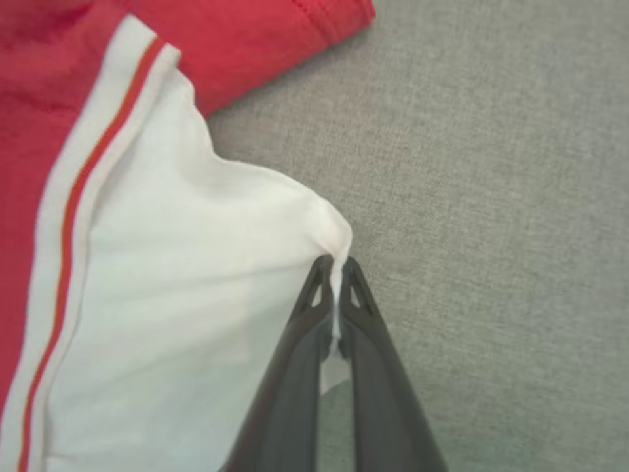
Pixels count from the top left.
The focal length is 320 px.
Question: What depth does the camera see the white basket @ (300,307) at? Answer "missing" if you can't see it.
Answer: missing

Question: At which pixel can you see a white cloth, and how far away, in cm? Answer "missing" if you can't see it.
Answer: (166,295), 11.2 cm

